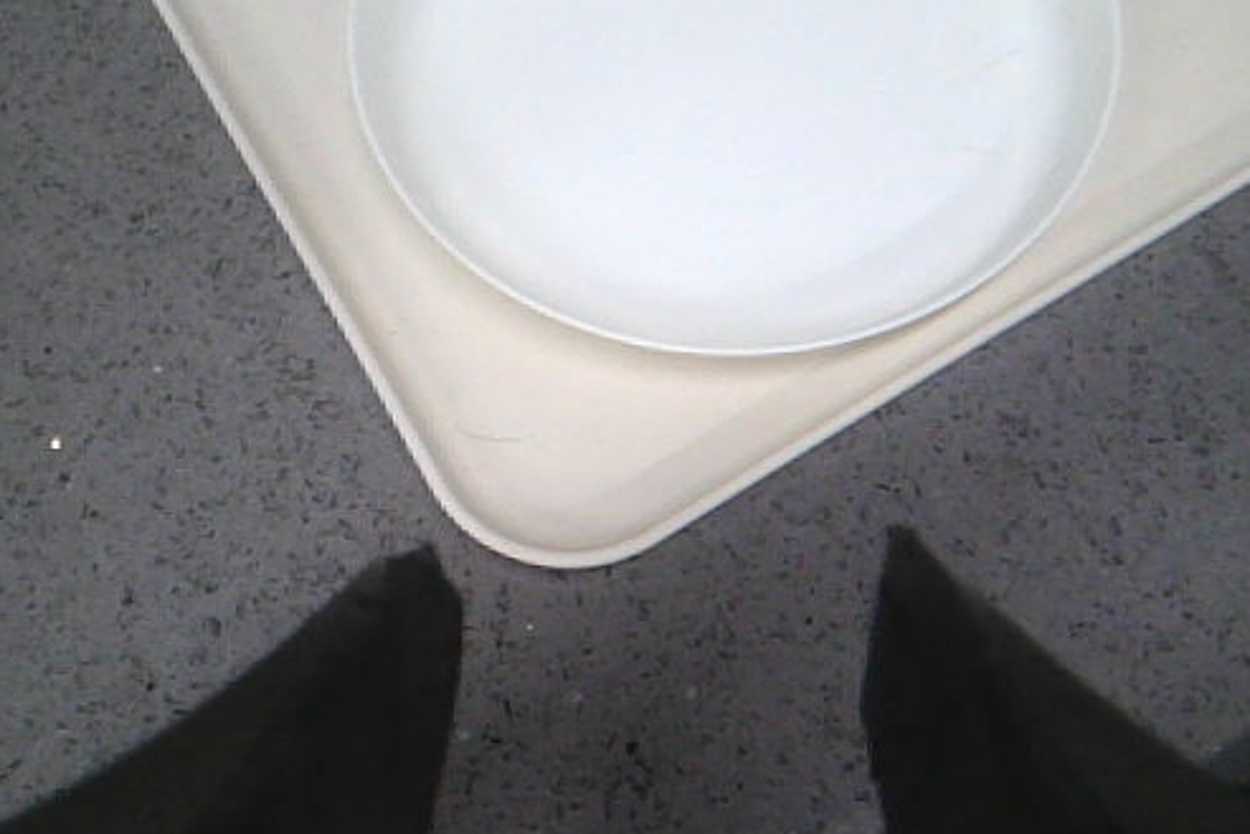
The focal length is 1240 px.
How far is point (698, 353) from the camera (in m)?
0.286
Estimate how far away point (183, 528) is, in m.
0.273
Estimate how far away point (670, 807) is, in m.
0.248
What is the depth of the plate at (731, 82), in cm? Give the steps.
Actual size ~ 18.1 cm
Opposite edges: (353, 82), (1114, 82)
Size in the image = 1114 - 353 = 761 px
Depth = focal length * actual size / size in the image = 1240 * 18.1 / 761 = 29.5 cm
